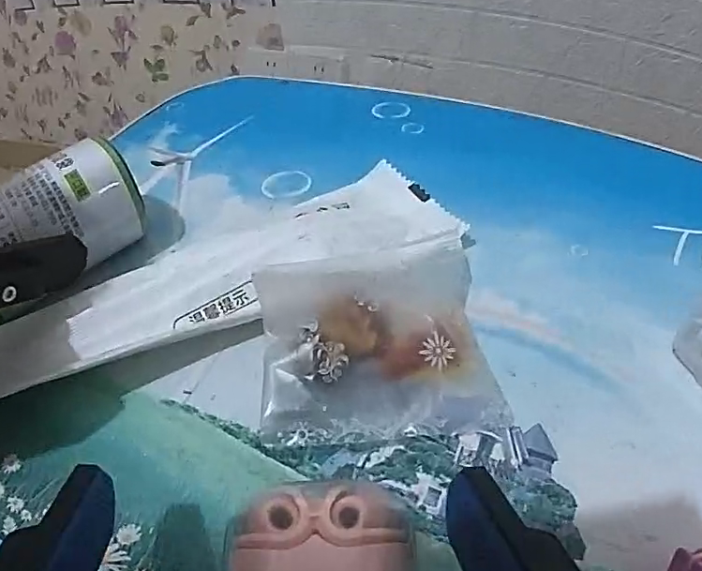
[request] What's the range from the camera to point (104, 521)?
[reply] about 9.4 centimeters
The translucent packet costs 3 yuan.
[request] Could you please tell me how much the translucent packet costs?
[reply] 3 yuan
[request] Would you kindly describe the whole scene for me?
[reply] A table printed with a blue sky, wind turbines and green grass holds a long white wrapper and a translucent packet with orange-brown contents and white daisy designs. A white and green cylindrical container is on the left, and a pink object with two round holes is at the bottom between dark gripper jaws. Behind the table are a floral-patterned surface and a pale grey wall.
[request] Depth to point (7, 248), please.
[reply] about 15.2 centimeters
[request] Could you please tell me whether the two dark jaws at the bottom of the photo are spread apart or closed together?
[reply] The two dark jaws are spread apart.
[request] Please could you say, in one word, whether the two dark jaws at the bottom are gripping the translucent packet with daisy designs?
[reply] No
